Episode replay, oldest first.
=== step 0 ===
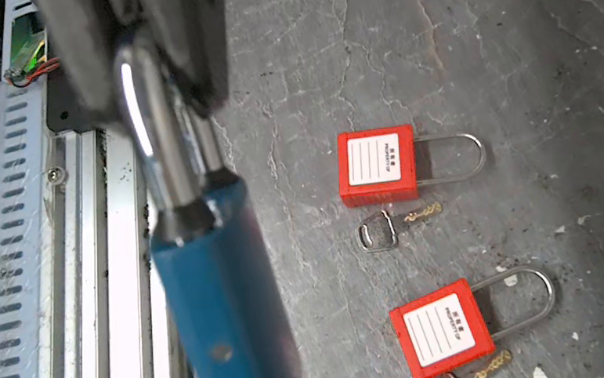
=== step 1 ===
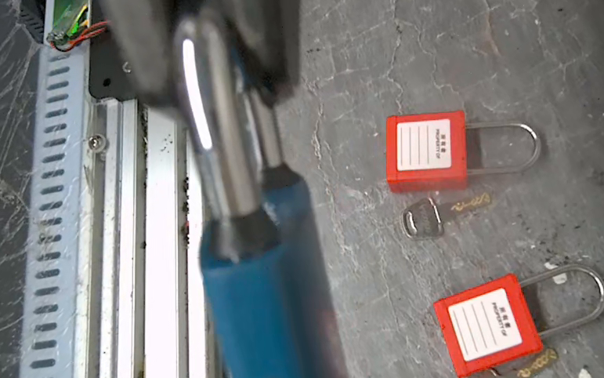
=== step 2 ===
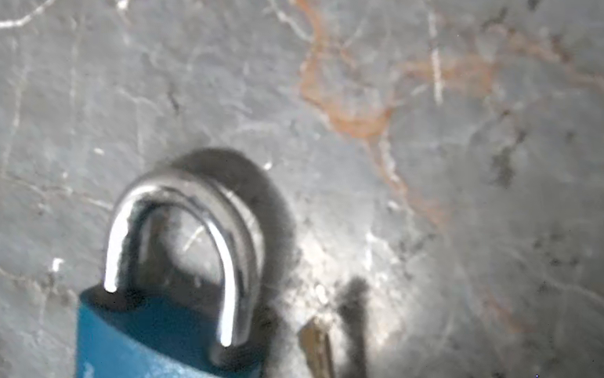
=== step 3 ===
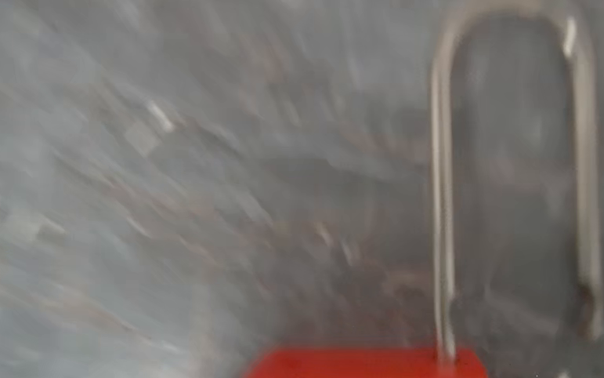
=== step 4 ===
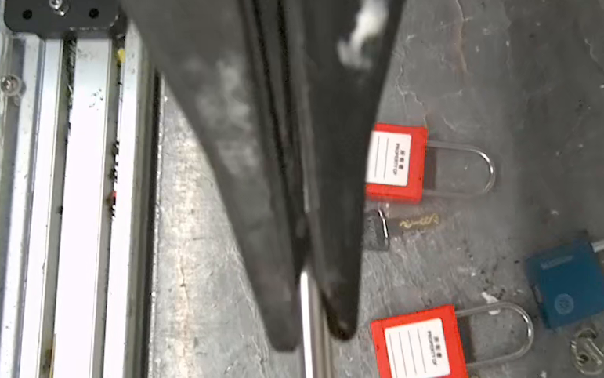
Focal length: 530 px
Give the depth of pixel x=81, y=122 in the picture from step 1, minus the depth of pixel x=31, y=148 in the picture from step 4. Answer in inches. 2.4 in
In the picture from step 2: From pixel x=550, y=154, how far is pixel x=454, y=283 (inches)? 0.9 in
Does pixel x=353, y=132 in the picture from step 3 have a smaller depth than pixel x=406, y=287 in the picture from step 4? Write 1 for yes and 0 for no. 1
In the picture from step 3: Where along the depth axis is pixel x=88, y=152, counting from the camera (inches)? 4.2 in
